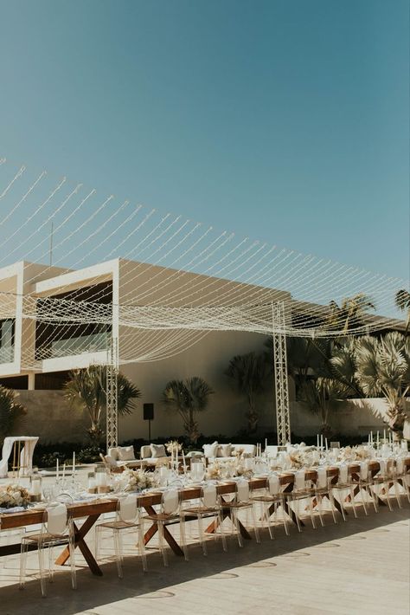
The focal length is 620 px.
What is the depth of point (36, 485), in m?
5.523
